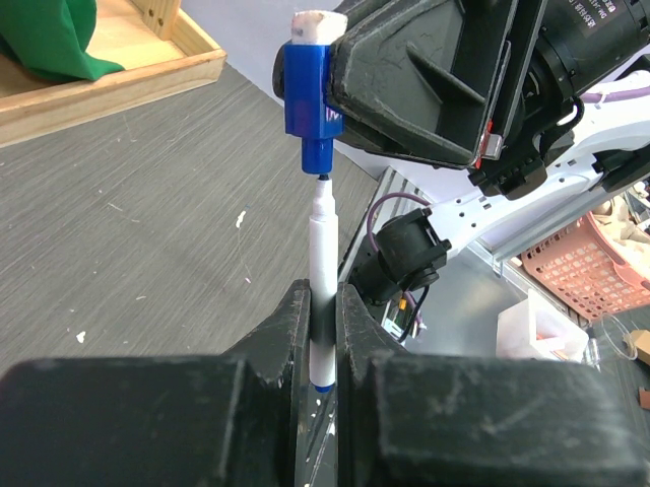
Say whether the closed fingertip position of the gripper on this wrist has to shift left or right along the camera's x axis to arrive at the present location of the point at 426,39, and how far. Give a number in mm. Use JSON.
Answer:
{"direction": "right", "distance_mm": 35}

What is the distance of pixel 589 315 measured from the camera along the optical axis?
2.905 ft

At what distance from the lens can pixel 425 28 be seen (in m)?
0.125

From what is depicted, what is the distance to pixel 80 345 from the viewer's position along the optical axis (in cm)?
35.5

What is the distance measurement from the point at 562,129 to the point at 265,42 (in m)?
0.573

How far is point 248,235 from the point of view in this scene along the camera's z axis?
52.3 centimetres

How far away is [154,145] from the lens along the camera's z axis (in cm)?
52.1

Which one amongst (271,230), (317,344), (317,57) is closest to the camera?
(317,57)

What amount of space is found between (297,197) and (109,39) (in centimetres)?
35.4

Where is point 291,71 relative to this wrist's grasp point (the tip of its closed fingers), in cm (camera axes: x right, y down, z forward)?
(-0.6, -6.1, -5.0)

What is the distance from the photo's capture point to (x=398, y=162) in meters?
0.798

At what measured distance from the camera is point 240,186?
1.846 feet

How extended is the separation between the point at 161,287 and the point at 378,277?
0.267 m

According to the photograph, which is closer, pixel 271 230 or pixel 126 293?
pixel 126 293

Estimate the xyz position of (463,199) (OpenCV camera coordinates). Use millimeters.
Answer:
(164, -54, 471)

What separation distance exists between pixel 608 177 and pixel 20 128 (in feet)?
2.107

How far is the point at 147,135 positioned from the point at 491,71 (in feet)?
1.592

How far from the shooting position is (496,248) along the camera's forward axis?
0.836 metres

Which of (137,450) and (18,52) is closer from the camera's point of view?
(137,450)

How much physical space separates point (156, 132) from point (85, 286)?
0.800 ft

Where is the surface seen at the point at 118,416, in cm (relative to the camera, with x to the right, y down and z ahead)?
(-1.7, 1.4, 3.2)

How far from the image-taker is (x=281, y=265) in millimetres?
527

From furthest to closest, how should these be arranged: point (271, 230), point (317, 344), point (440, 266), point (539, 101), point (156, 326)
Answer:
point (271, 230) → point (440, 266) → point (156, 326) → point (539, 101) → point (317, 344)

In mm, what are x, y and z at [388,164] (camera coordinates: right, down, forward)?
(127, -162, 803)

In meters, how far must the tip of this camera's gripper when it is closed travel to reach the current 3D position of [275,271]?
0.372

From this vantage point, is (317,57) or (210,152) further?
(210,152)

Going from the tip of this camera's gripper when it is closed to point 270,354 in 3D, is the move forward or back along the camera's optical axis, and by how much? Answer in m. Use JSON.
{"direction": "back", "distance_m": 0.068}
